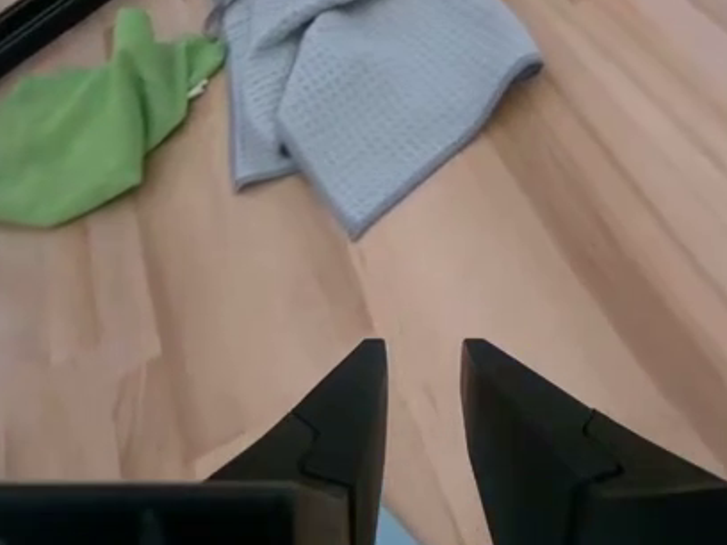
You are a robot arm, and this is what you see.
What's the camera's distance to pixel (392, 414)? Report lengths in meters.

Approximately 0.309 m.

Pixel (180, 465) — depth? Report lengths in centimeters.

Approximately 34.7 cm.

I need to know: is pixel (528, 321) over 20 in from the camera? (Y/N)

N.

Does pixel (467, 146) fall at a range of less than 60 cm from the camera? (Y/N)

Y.

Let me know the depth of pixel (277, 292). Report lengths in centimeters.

Approximately 36.8 cm.

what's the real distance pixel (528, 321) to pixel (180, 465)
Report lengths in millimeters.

Approximately 219 mm.

